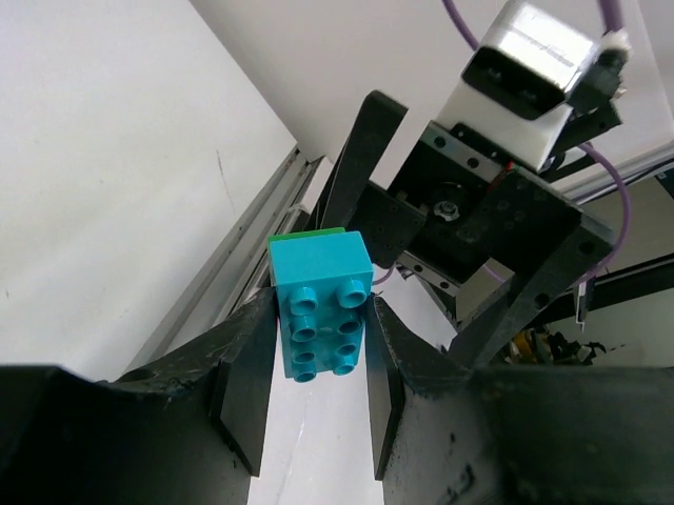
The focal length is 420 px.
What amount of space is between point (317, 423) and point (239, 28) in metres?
0.663

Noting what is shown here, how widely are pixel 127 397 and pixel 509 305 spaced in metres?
0.197

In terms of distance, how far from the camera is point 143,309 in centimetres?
40.3

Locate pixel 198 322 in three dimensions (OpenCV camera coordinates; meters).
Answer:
(-0.154, 0.074, 0.459)

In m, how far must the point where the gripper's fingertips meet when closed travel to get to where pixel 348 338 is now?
0.020

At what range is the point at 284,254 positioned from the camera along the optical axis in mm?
138

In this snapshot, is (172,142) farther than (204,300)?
Yes

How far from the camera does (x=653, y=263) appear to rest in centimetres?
294.3

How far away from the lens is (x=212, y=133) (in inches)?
23.15

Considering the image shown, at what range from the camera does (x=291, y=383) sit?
1.721ft

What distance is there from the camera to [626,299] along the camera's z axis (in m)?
3.069

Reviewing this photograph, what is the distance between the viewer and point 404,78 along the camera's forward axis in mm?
713

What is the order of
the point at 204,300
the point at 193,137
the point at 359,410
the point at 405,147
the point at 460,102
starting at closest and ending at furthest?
the point at 460,102, the point at 204,300, the point at 193,137, the point at 359,410, the point at 405,147

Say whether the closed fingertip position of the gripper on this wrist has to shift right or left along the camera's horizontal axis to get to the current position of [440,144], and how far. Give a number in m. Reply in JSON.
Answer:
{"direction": "right", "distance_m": 0.060}

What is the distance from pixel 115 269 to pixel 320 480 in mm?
344

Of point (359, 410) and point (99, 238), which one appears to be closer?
point (99, 238)

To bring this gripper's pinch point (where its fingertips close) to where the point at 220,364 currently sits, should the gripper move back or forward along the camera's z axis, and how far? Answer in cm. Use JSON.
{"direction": "back", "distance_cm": 6.8}

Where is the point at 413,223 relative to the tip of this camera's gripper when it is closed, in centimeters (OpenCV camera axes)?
(5.0, -3.5, 8.7)

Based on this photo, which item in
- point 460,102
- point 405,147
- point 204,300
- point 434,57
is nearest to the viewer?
point 460,102

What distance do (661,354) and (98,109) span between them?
4548 mm

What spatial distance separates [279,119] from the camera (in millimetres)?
760

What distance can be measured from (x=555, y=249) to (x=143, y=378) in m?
0.190

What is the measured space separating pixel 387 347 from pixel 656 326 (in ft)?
15.219

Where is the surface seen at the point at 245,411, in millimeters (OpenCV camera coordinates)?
(-21, 37, 97)

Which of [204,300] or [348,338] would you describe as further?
[204,300]

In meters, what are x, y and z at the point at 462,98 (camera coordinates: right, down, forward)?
(0.062, -0.078, 0.204)

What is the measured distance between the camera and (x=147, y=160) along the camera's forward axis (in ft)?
1.564
